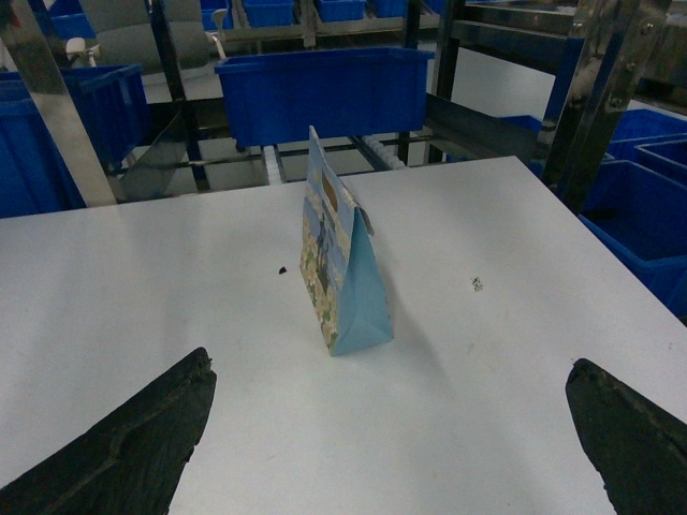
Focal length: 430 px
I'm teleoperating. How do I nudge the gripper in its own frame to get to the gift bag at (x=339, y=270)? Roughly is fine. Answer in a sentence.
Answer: It's 2 centimeters left, 10 centimeters down and 21 centimeters forward in the gripper's frame.
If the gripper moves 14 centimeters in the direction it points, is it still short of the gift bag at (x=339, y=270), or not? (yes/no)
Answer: Yes
